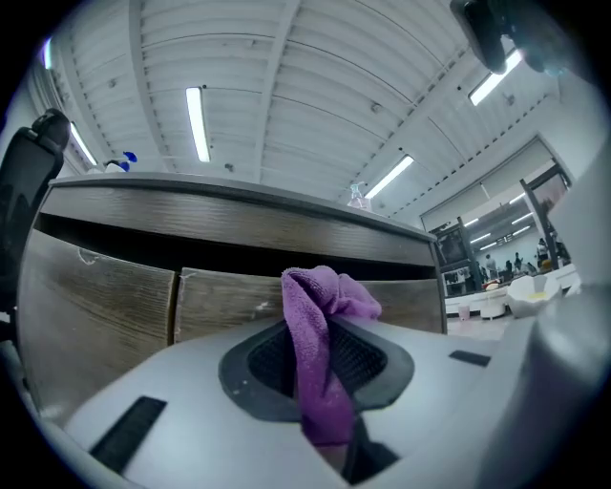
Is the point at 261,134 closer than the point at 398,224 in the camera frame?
No

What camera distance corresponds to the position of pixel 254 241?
126 millimetres

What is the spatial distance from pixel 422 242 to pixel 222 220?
315 millimetres

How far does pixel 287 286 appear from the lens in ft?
0.298

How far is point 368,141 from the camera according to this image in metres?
1.947

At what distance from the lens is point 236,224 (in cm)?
12.6

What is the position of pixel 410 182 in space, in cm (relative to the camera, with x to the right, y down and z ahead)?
(228.5, -136.4, 269.8)

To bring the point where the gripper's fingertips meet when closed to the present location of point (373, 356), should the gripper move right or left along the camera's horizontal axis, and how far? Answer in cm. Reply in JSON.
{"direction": "right", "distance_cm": 2.3}

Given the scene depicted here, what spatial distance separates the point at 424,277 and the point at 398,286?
90 millimetres

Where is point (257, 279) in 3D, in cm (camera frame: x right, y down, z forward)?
(-4.4, 3.1, 12.1)

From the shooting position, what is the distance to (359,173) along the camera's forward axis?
8.597 ft

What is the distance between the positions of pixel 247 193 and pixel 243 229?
0.039 metres

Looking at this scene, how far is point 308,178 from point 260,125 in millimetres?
1413

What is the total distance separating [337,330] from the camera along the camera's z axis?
3.22 inches

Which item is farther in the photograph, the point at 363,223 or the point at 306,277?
the point at 363,223

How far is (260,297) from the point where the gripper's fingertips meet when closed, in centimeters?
5.0

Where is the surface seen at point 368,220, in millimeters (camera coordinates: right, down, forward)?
(81, -31, 183)

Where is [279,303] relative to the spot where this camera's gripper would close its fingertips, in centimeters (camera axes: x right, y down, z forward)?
(-3.3, -0.1, 1.1)

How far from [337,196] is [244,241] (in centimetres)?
347.1

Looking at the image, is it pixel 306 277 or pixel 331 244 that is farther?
pixel 331 244

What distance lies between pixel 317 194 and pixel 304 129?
61.66 inches

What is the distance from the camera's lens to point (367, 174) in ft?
8.433

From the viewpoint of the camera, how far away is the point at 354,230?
0.174 metres

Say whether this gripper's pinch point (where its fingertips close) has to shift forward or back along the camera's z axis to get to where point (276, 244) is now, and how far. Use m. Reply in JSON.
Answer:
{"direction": "forward", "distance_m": 0.023}

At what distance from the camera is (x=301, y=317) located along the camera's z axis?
0.083 m

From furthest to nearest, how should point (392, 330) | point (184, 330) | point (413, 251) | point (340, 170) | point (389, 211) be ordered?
point (389, 211)
point (340, 170)
point (413, 251)
point (184, 330)
point (392, 330)

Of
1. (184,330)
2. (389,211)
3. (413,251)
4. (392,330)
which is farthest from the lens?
(389,211)
